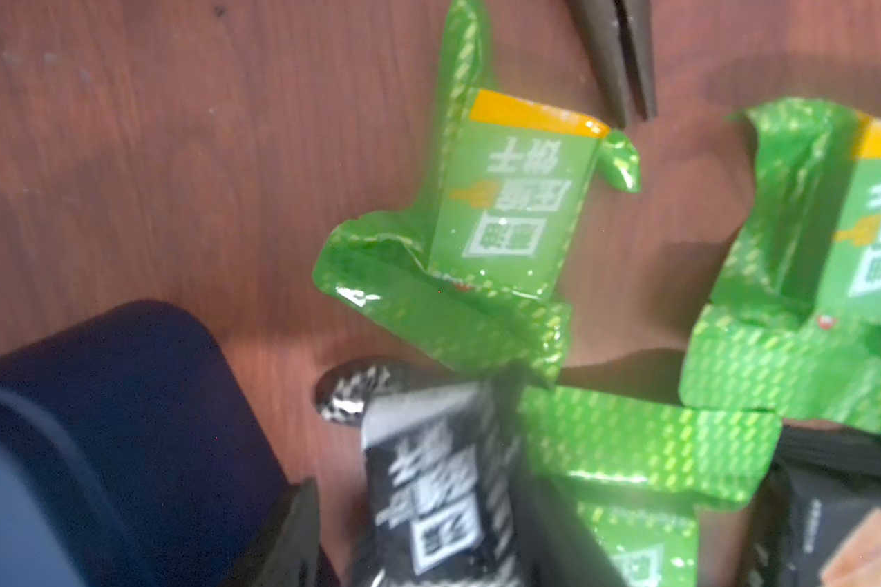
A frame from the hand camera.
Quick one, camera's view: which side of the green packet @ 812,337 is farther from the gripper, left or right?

Right.

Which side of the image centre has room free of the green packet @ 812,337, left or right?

Left.

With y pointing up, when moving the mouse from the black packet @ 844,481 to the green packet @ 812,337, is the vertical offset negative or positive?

Positive.

